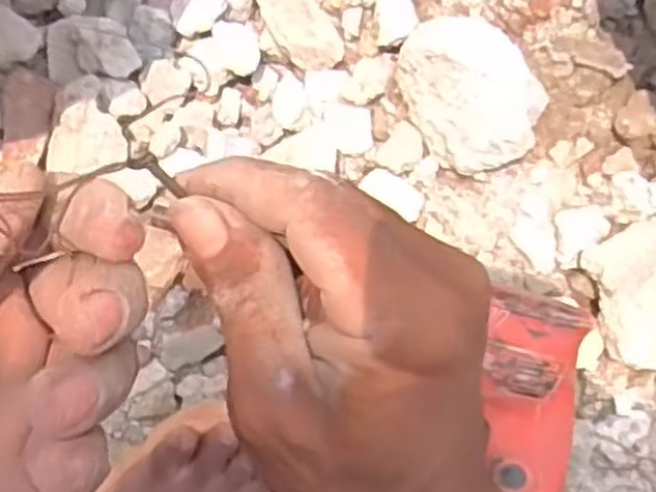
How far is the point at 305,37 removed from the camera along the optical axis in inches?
18.46

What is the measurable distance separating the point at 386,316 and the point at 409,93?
28.7 cm

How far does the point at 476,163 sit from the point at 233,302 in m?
0.278

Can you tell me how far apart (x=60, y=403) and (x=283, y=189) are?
2.95 inches

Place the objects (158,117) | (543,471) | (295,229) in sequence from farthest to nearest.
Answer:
1. (158,117)
2. (543,471)
3. (295,229)

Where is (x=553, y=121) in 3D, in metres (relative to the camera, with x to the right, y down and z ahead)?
(0.142, -0.078, 0.488)

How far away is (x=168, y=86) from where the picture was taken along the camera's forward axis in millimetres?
470

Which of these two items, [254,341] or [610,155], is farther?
[610,155]

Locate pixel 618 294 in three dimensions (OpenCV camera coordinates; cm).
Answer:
(17.3, 2.9, 46.4)

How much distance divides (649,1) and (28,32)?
385 mm

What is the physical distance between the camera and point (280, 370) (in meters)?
0.215

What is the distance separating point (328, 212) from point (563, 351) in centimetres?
25.4

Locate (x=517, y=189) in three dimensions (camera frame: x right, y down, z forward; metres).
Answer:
(0.117, -0.035, 0.480)

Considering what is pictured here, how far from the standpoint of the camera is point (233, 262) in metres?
0.219

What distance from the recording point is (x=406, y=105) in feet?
1.538

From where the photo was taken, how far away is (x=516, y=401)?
421 mm

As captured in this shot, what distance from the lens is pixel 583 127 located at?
48.7 centimetres

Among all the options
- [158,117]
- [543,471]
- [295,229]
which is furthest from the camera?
[158,117]

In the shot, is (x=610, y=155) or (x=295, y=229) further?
(x=610, y=155)

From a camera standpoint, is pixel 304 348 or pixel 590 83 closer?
pixel 304 348

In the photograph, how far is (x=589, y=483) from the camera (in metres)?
0.501

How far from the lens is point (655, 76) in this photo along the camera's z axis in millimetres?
506

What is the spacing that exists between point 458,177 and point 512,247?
0.054 meters
